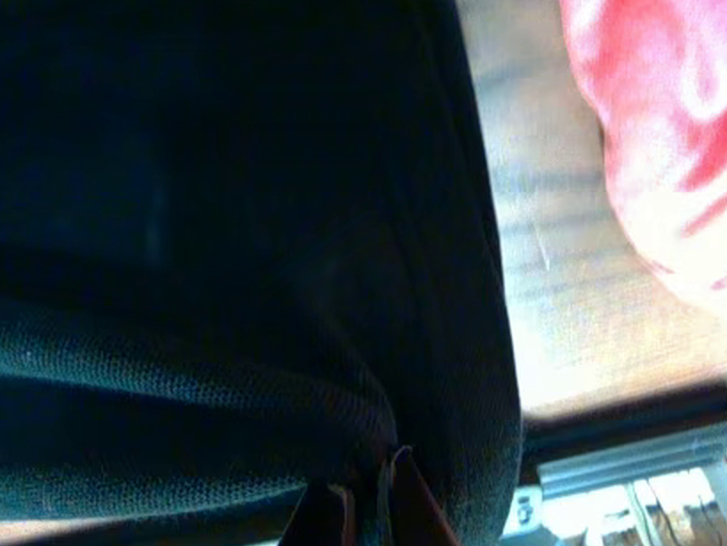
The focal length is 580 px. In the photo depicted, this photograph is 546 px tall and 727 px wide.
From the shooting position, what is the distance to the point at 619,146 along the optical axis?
139 mm

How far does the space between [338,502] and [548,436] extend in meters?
0.244

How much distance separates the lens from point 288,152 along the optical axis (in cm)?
13.2

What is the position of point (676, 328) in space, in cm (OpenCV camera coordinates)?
(12.9, 2.3, 23.6)

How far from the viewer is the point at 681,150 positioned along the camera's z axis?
0.440ft

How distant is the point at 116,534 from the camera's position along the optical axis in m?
0.310

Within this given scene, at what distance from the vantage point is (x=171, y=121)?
126mm

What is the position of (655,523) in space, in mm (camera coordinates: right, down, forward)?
(1088, 936, 2122)

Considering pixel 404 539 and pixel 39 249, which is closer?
pixel 404 539

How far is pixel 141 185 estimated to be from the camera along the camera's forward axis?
0.436 feet

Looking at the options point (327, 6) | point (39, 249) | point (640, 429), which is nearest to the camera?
point (327, 6)

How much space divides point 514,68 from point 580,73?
0.59 inches

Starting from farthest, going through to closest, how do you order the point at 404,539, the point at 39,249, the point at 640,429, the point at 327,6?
the point at 640,429
the point at 39,249
the point at 327,6
the point at 404,539

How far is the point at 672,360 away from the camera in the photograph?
10.11 inches

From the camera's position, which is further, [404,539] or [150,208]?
[150,208]

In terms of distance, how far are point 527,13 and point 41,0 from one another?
0.324 ft

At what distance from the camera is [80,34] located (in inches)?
4.46

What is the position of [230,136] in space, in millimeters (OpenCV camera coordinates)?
(-30, -30, 129)

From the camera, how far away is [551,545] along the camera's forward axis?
108.3cm

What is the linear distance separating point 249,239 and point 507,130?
7.2 centimetres

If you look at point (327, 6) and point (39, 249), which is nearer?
point (327, 6)

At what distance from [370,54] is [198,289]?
68 mm

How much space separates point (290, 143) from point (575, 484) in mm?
252
